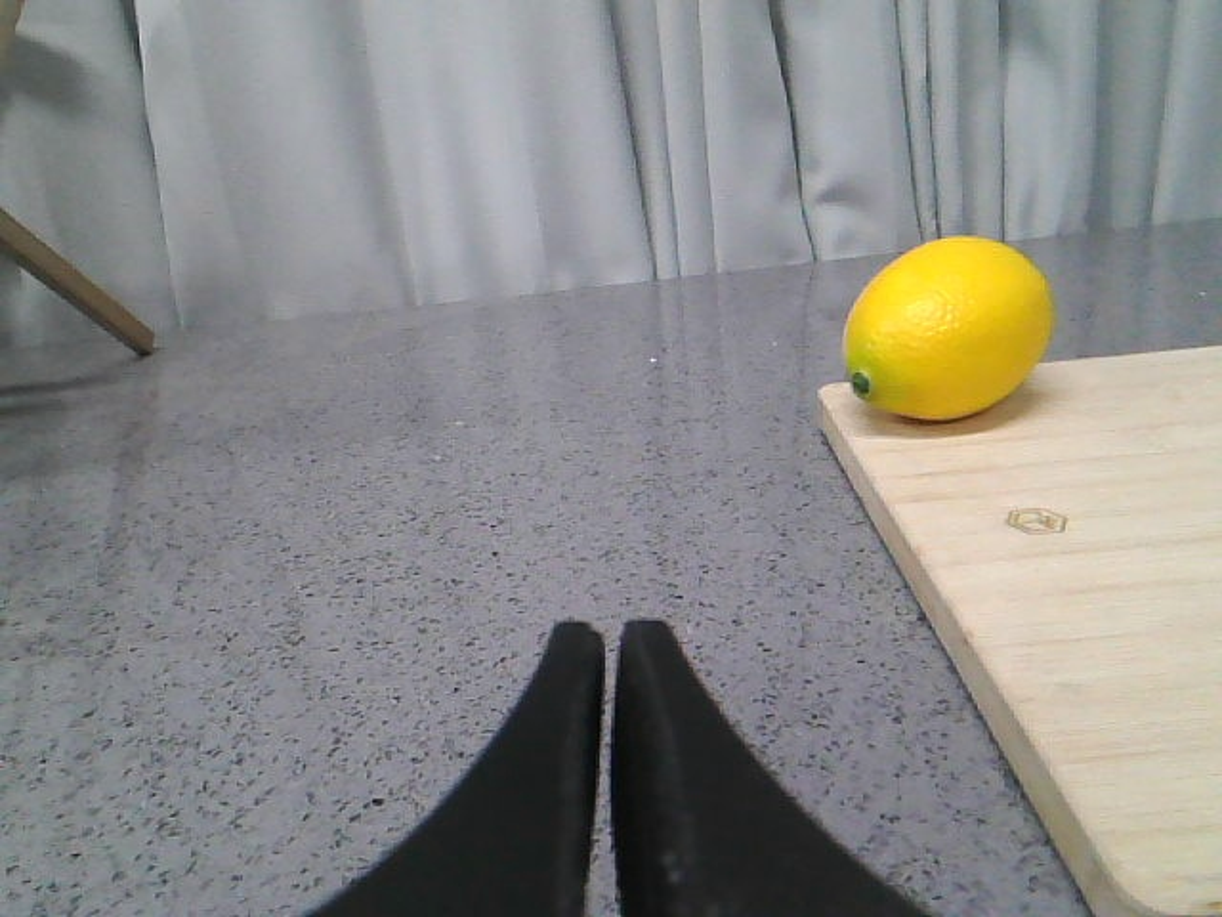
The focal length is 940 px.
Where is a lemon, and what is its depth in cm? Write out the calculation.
Location: (949, 329)
Opposite edges: (844, 328), (1053, 328)
Apparent span = 1053 - 844 = 209 px
Physical span: about 7.5 cm
Distance = focal length * physical span / apparent span = 940 * 7.5 / 209 = 33.7 cm
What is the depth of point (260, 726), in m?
0.270
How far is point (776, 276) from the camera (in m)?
0.697
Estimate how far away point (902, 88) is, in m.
0.678
